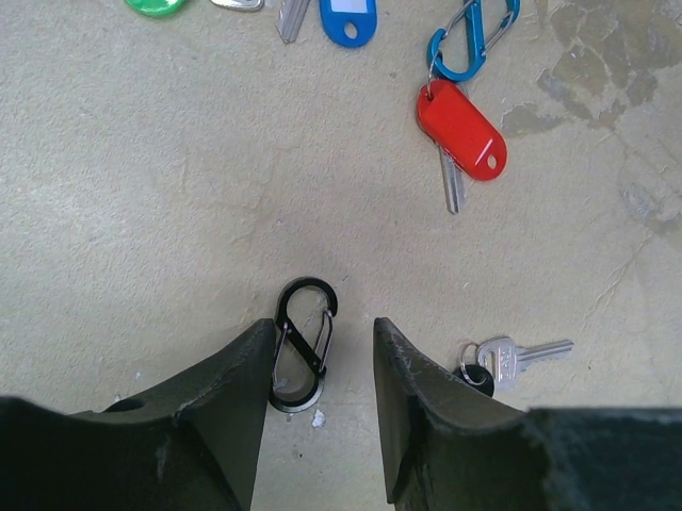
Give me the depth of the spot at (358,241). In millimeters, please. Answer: It's 161mm away.
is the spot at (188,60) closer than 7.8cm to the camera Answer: no
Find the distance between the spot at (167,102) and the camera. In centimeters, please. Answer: I'd say 13.7cm.
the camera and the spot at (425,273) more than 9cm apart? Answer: yes
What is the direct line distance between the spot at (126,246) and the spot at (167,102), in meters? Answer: Somewhere around 0.050m.
